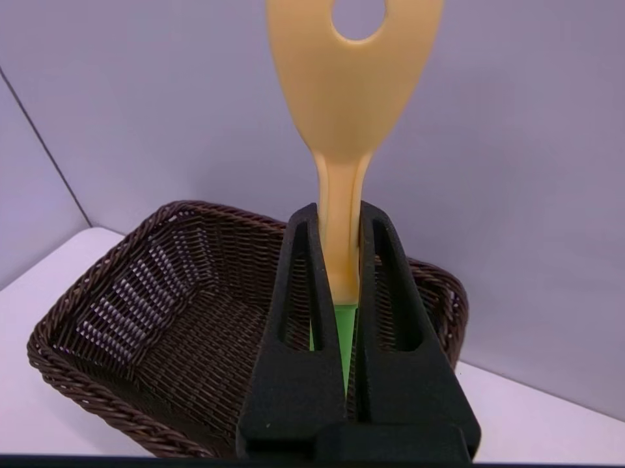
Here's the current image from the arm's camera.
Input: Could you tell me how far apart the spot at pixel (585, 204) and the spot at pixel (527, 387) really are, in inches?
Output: 7.4
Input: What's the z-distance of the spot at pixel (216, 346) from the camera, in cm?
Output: 40.0
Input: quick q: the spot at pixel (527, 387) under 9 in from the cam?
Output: No
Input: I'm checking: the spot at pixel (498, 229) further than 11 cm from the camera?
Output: Yes
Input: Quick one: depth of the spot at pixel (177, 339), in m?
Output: 0.408
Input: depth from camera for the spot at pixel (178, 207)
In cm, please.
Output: 41.2
